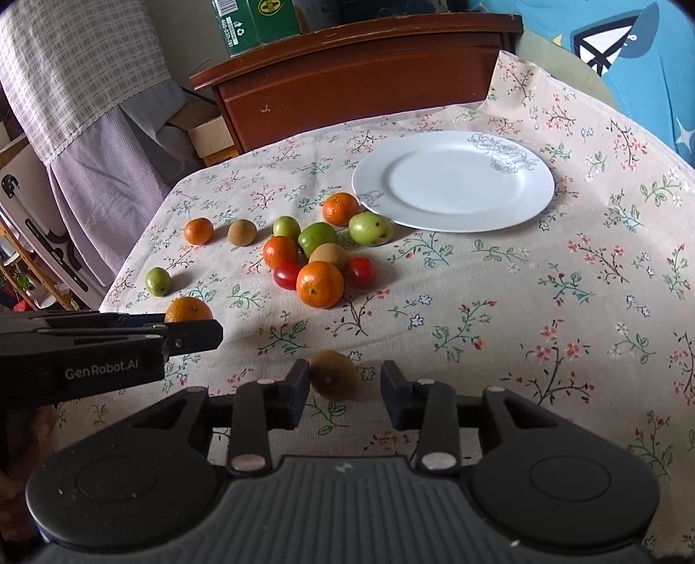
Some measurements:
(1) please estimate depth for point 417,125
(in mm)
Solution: 420 millimetres.
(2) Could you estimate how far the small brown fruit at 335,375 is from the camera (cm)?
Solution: 14.0 centimetres.
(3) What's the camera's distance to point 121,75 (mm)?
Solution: 422 millimetres.
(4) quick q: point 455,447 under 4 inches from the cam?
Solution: Yes.
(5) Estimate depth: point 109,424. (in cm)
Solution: 19.6 centimetres.
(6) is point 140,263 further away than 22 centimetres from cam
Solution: Yes.
